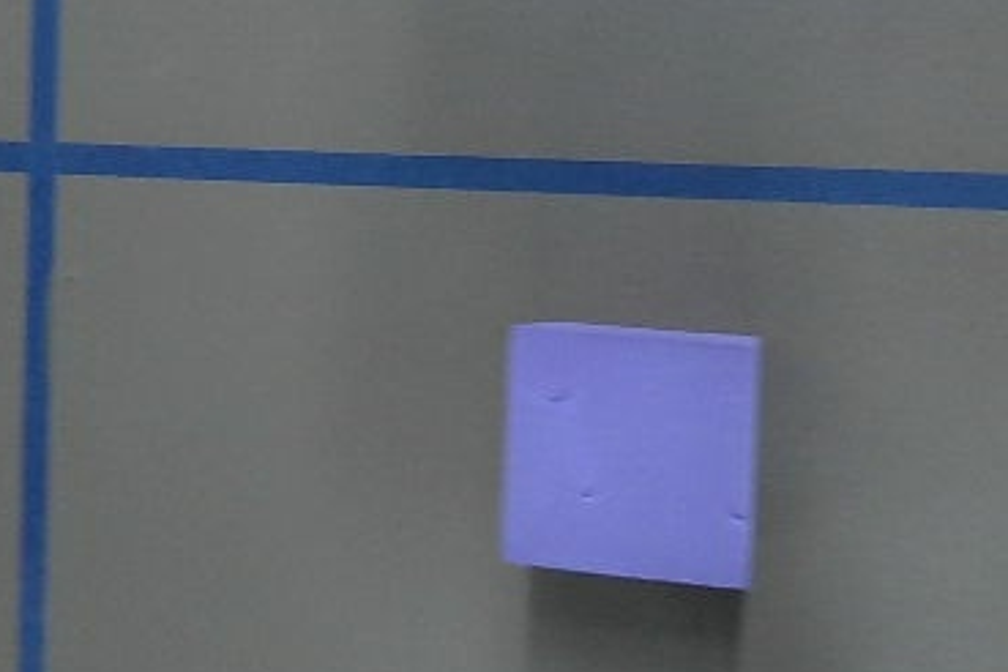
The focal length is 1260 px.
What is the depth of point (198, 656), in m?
0.401
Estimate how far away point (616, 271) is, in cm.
37.1
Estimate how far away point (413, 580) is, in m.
0.386
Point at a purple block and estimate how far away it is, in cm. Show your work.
Position in the image: (632, 422)
Edges: (505, 450), (756, 459)
Apparent span = √((756 − 505)² + (459 − 450)²) = 251 px
Actual span ≈ 6.2 cm
Depth = focal length × actual span / apparent span = 1260 × 6.2 / 251 = 31.1 cm
